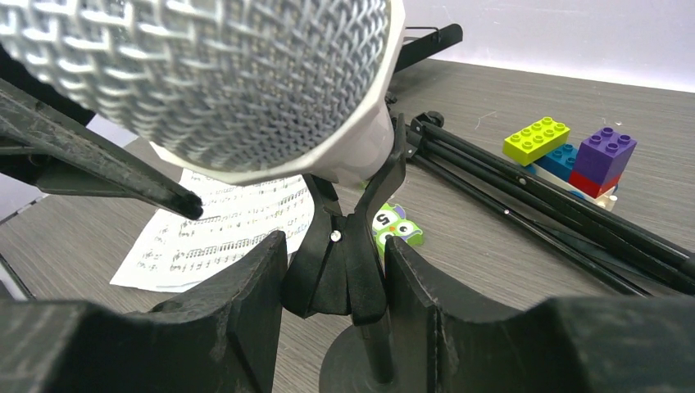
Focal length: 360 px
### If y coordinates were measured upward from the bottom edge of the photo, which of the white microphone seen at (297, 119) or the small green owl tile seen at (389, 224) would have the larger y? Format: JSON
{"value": "the white microphone"}

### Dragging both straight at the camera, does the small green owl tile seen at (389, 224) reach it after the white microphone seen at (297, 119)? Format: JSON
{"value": "yes"}

